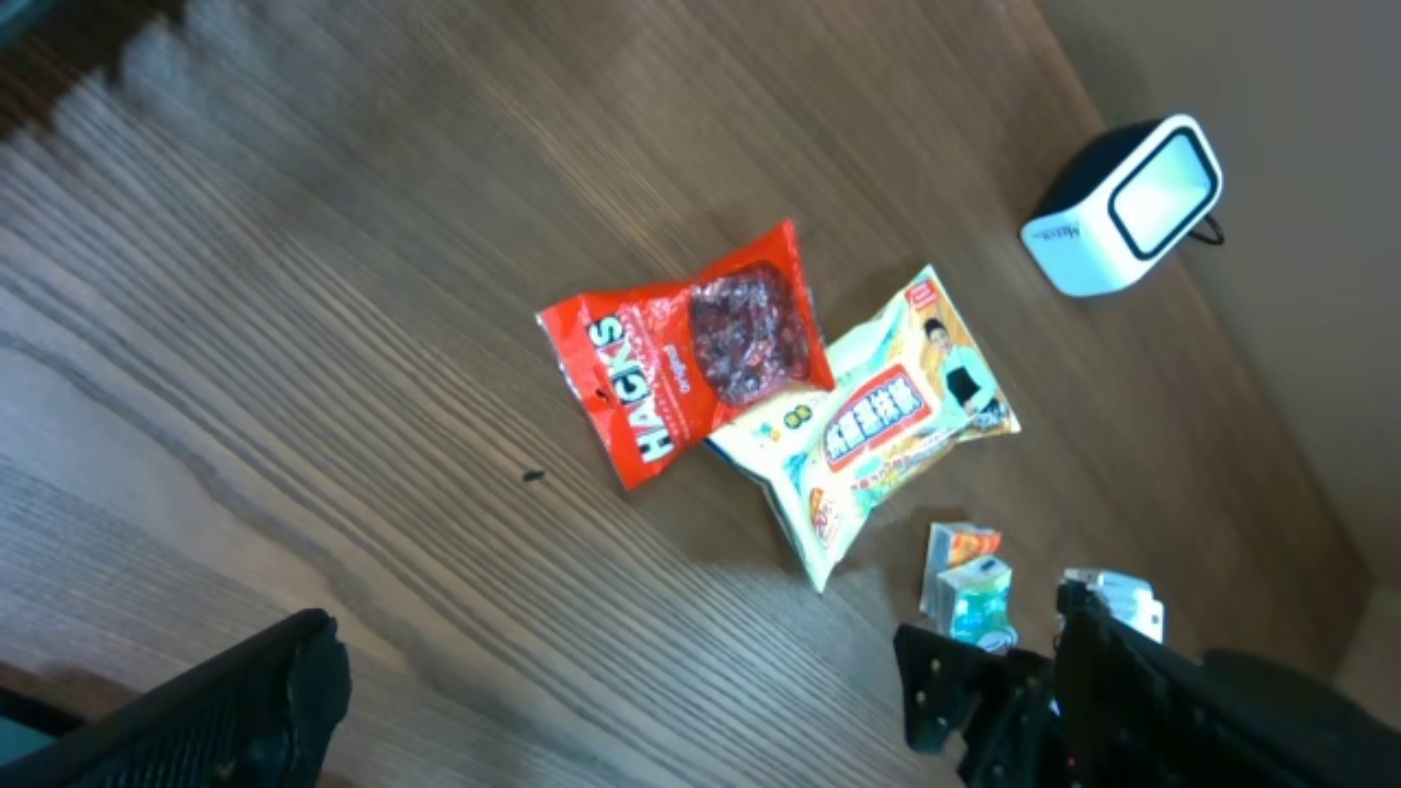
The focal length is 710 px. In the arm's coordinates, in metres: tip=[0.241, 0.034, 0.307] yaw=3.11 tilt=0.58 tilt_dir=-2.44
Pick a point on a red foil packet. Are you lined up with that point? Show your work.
Red foil packet: pixel (679, 351)
Going straight down, the gripper lands at: (439, 414)
Offset right in the picture: about 0.129 m
Offset up in the picture: about 0.035 m
Picture right, in the arm's axes = (cos(yaw), sin(yaw)) = (cos(3.11), sin(3.11)) = (-1.000, 0.032)
Picture up, in the arm's axes = (-sin(yaw), cos(yaw)) = (-0.032, -1.000)
Move = offset right * picture right + offset up * picture up = 0.129 * (-1.000, 0.032) + 0.035 * (-0.032, -1.000) = (-0.130, -0.031) m
New position = tip + move = (0.241, 0.034) + (-0.130, -0.031) = (0.111, 0.003) m
Distance to move = sqrt((-0.130)^2 + (-0.031)^2) = 0.134 m
Lined up (within 0.02 m)? 0.134 >= 0.02, so no
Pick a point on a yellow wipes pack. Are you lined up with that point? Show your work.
Yellow wipes pack: pixel (839, 445)
Going straight down, the gripper lands at: (439, 414)
Offset right in the picture: about 0.248 m
Offset up in the picture: about -0.028 m
Picture right, in the arm's axes = (cos(yaw), sin(yaw)) = (cos(3.11), sin(3.11)) = (-1.000, 0.032)
Picture up, in the arm's axes = (-sin(yaw), cos(yaw)) = (-0.032, -1.000)
Move = offset right * picture right + offset up * picture up = 0.248 * (-1.000, 0.032) + (-0.028) * (-0.032, -1.000) = (-0.247, 0.036) m
New position = tip + move = (0.241, 0.034) + (-0.247, 0.036) = (-0.006, 0.070) m
Distance to move = sqrt((-0.247)^2 + 0.036^2) = 0.250 m
Lined up (within 0.02 m)? 0.250 >= 0.02, so no
